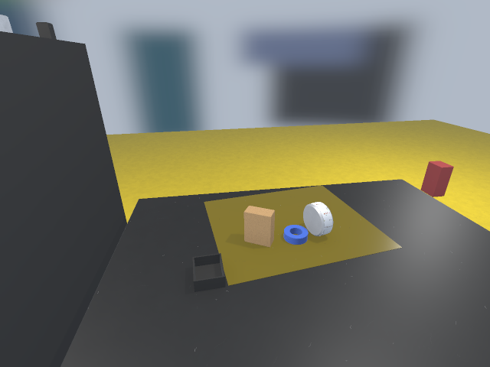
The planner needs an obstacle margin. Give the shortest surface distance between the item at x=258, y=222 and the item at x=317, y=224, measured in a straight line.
4 inches
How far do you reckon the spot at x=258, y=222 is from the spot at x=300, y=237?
4 inches
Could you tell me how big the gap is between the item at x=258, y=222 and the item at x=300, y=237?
1 inch
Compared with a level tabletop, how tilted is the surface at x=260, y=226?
90 degrees
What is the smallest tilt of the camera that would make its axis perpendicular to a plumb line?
25 degrees
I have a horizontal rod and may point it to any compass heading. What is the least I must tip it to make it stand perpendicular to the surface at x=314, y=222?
0 degrees
